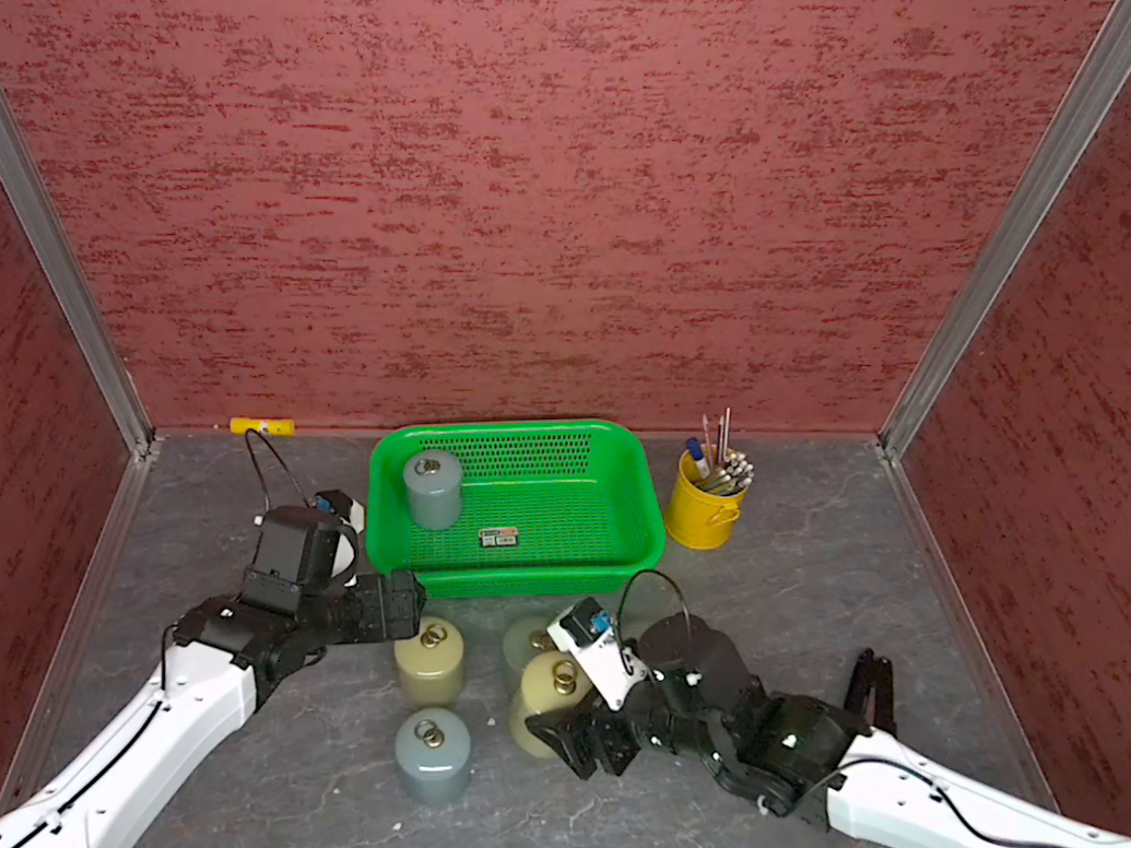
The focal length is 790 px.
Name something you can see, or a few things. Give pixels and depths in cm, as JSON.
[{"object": "yellow metal pencil bucket", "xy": [702, 518], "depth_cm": 104.8}]
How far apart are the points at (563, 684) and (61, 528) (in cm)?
72.3
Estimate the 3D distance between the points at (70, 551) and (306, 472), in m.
0.338
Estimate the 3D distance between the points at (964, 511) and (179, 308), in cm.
113.0
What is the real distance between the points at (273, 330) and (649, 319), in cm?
53.0
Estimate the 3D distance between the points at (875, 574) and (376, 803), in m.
0.722
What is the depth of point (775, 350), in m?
1.149
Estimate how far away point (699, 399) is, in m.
1.227
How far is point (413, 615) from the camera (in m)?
0.755
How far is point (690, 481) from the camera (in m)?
1.027
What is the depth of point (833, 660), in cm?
99.2
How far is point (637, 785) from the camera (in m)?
0.894
